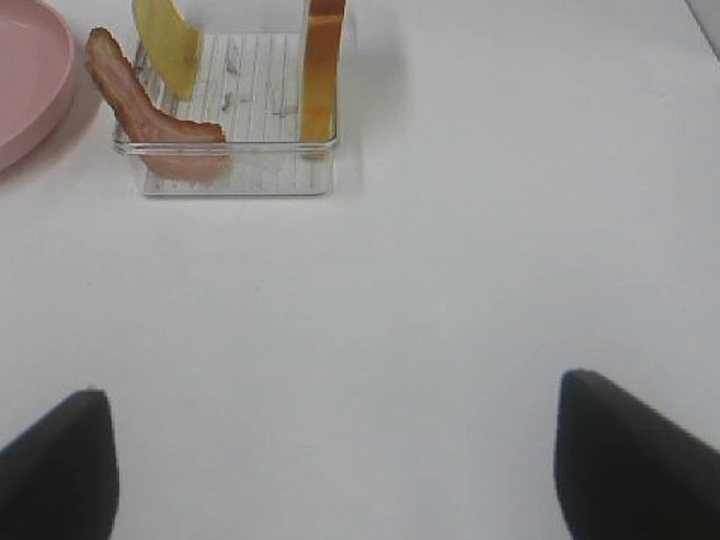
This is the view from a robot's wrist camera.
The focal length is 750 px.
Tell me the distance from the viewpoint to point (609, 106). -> 0.527 metres
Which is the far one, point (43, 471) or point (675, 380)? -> point (675, 380)
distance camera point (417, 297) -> 0.424 metres
